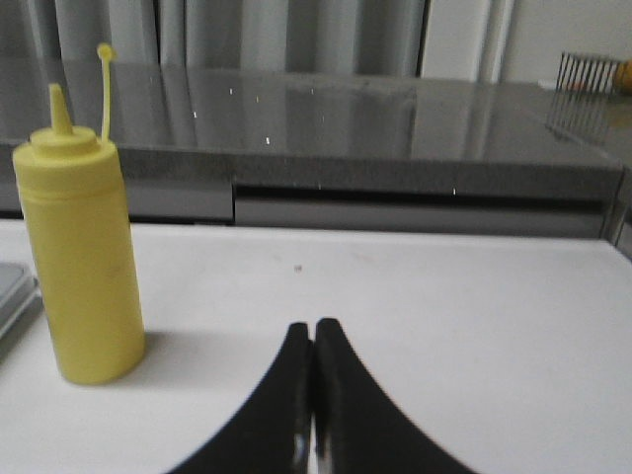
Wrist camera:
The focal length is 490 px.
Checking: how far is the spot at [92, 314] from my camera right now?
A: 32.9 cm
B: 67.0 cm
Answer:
A
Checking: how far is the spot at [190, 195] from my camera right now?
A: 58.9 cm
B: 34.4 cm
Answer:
A
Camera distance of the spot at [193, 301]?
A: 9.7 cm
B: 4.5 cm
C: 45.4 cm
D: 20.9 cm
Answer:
C
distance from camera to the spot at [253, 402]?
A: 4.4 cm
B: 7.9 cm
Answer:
B
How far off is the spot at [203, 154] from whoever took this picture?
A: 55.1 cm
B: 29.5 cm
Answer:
A
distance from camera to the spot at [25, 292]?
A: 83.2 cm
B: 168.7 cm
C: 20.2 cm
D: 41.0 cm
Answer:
D
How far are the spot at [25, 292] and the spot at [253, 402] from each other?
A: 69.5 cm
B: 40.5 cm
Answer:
B
